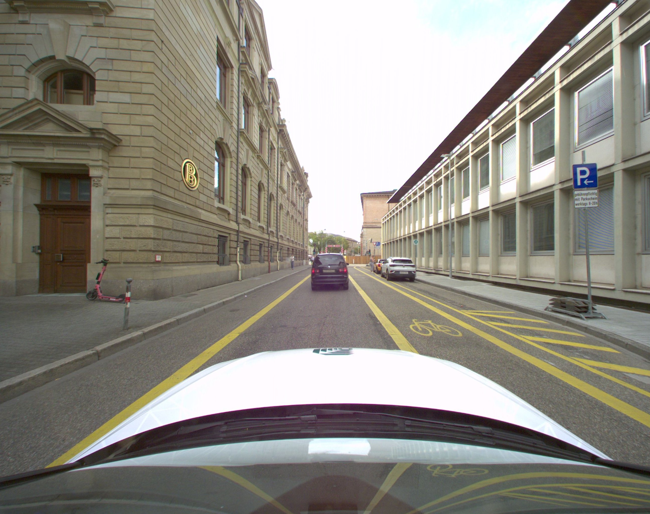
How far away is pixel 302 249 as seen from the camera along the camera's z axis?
44914 mm

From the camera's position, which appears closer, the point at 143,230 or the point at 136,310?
the point at 136,310

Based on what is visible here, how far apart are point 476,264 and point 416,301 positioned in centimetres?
876

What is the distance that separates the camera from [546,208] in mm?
10931

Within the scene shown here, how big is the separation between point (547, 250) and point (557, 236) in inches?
39.6

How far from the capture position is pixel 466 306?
7.76m

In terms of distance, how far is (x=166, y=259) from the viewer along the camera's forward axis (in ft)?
27.5

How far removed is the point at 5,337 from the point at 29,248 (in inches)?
219

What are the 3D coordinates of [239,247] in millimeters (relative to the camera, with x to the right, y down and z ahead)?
(-5455, -459, 14672)

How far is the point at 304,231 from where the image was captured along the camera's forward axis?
154 feet

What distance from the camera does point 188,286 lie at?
963 centimetres

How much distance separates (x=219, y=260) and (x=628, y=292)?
621 inches

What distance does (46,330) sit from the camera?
4544 millimetres

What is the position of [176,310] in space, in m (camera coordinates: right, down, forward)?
(-4.14, 1.46, 6.56)

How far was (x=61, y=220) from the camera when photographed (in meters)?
8.14

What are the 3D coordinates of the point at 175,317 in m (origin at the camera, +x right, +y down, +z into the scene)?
(-3.81, 1.51, 6.02)

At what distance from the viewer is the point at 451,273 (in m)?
17.1

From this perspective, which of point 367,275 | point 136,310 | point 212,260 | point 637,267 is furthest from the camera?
point 367,275

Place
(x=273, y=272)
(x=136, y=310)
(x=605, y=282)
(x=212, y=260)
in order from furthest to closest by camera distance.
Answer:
1. (x=273, y=272)
2. (x=212, y=260)
3. (x=605, y=282)
4. (x=136, y=310)

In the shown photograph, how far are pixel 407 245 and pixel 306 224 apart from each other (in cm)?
2577

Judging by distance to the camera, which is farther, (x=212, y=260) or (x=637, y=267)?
(x=212, y=260)

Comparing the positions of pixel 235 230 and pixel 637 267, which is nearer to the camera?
pixel 637 267

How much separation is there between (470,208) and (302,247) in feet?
112
